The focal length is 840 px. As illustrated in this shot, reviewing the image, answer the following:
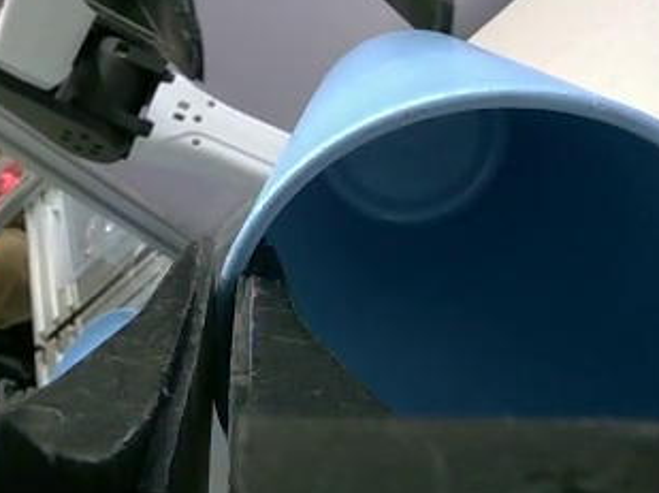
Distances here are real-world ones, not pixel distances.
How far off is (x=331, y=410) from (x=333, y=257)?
138 millimetres

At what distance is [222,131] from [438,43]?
0.443 meters

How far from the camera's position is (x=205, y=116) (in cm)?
62.4

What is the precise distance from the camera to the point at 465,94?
0.385 ft

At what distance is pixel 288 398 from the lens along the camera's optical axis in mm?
82

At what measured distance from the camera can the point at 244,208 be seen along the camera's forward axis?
100.2 cm

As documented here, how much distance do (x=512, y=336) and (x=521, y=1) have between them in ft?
2.527

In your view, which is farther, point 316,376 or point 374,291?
point 374,291

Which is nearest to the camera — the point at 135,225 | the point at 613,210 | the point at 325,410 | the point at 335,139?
the point at 325,410

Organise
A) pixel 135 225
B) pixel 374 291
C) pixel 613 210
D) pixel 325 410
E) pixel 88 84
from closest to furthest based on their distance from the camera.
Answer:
pixel 325 410 < pixel 613 210 < pixel 374 291 < pixel 88 84 < pixel 135 225

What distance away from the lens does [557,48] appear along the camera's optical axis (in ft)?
2.734

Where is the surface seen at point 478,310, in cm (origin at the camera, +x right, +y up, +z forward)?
(3.5, -1.5, 20.5)

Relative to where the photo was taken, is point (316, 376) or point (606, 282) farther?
point (606, 282)

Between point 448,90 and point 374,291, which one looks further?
point 374,291

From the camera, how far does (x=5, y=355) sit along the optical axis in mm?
1894

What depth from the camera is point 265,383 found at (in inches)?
3.38

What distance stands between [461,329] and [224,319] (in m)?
0.107

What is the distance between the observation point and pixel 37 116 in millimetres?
581

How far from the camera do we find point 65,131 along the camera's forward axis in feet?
1.942

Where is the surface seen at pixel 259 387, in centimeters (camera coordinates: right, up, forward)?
(-0.7, -1.4, 8.4)

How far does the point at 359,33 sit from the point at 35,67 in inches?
17.72

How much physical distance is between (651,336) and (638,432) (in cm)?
13.6

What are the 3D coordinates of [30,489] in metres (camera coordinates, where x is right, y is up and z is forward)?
(-0.014, -0.011, 0.039)
